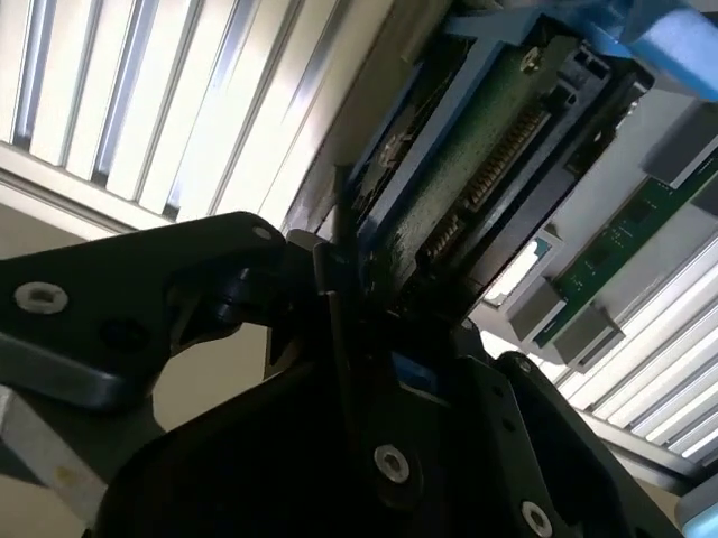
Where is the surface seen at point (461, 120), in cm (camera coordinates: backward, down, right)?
(-12.5, -4.1, 3.0)

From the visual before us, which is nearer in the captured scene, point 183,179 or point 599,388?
point 183,179

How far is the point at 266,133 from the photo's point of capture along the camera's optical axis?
0.232 m

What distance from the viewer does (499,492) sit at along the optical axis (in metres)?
0.069

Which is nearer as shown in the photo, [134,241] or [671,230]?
[134,241]

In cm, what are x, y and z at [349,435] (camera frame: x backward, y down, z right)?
(-6.9, 2.6, -0.1)

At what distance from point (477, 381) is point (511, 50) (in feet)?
0.271

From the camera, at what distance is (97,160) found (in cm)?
24.5

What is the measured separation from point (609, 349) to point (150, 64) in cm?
29.7

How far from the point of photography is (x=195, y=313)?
9.8 centimetres

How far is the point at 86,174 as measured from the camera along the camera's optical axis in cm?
24.9

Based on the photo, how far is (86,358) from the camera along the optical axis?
6.3cm

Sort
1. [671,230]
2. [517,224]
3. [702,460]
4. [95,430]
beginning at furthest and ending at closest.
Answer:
[702,460], [671,230], [517,224], [95,430]

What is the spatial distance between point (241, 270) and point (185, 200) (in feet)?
0.575

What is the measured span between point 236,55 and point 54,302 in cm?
18.1

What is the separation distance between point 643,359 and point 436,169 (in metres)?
0.258

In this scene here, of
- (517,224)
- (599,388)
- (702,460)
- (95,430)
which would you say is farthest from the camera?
(702,460)

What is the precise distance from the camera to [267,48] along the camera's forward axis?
211 mm

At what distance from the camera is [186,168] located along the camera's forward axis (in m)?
0.244

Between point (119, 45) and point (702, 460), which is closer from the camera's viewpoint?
point (119, 45)

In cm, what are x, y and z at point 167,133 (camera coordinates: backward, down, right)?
(-23.5, -7.1, -10.0)

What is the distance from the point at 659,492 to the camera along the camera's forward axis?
0.367 m

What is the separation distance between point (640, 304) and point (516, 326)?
0.264 feet
